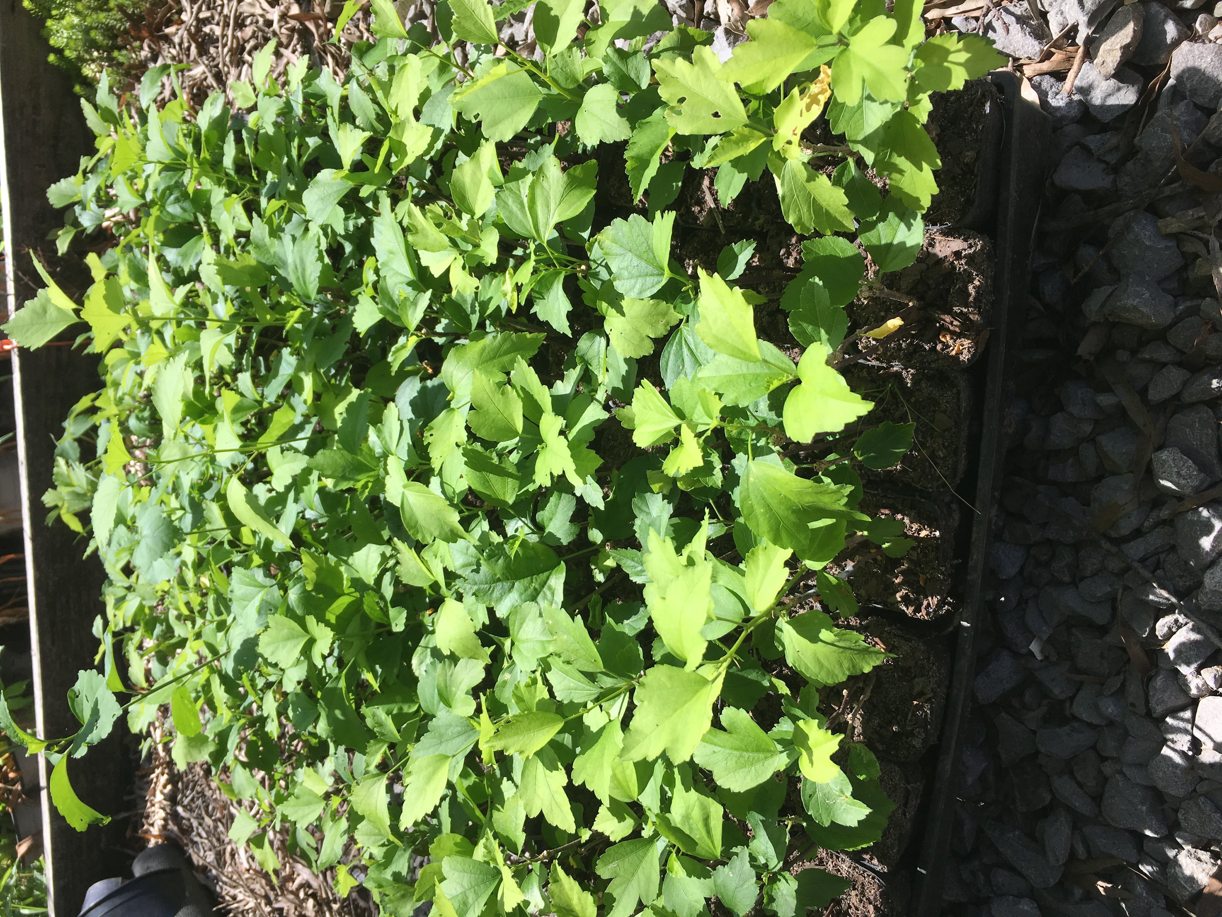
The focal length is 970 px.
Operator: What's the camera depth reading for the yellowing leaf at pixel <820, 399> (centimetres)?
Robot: 37.2 centimetres from the camera.
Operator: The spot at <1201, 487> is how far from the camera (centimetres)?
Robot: It's 52.9 centimetres away.
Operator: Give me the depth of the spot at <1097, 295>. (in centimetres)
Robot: That's 55.4 centimetres.
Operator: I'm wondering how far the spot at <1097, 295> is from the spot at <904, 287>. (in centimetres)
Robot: About 13.6 centimetres, straight-line.
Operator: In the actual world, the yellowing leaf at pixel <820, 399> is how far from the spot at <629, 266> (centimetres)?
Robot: approx 15.5 centimetres
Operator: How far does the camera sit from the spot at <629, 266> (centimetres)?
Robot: I'd say 48.8 centimetres.
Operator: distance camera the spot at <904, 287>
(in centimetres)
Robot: Roughly 50.3 centimetres.
